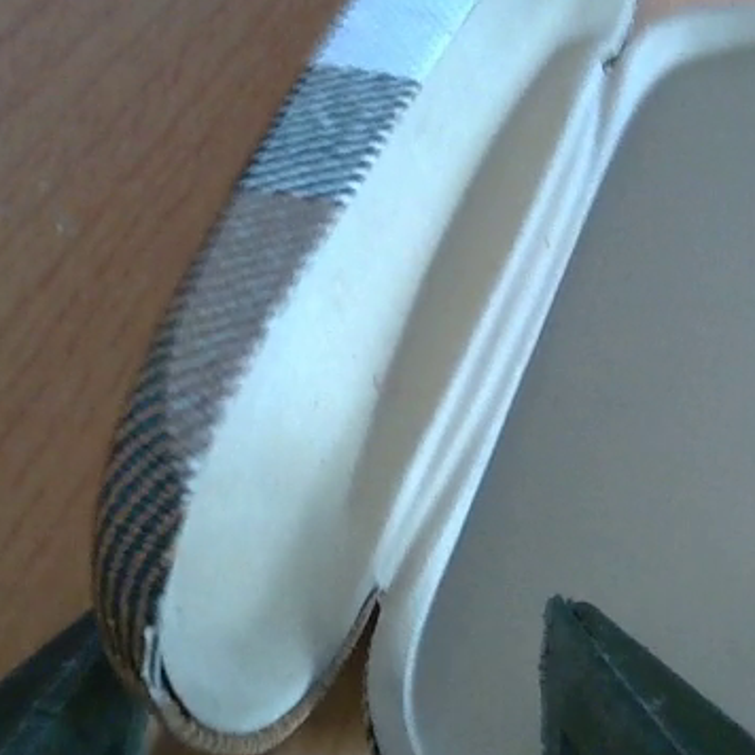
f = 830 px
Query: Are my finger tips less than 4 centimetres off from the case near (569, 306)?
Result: No.
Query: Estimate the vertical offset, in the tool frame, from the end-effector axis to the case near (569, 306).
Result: Up: 2.2 centimetres.
